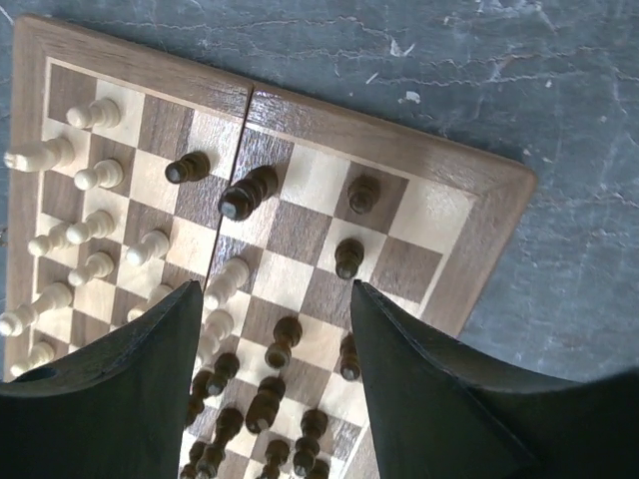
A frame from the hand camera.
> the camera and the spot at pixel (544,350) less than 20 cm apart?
Nope.
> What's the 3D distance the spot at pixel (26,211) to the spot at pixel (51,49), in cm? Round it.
10 cm.
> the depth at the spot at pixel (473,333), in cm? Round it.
26 cm.
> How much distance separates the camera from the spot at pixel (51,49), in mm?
224 mm.
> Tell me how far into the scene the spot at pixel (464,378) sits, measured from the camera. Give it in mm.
70 mm.
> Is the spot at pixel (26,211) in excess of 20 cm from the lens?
Yep.
